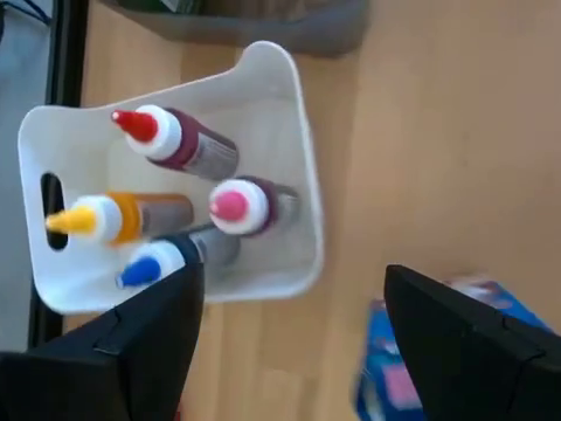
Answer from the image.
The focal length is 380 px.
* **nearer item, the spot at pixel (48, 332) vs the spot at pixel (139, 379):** the spot at pixel (139, 379)
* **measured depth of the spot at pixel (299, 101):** 7.8 inches
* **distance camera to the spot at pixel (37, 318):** 12.7 inches
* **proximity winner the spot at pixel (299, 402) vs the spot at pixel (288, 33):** the spot at pixel (288, 33)
